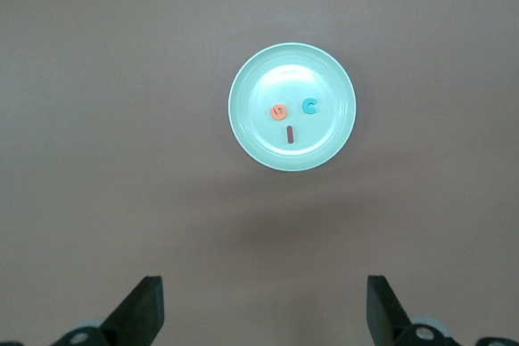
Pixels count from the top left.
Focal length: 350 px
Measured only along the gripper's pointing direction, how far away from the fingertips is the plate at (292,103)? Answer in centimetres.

Roughly 39.8 cm.

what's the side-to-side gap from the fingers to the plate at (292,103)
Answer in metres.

Probably 0.016 m to the right.

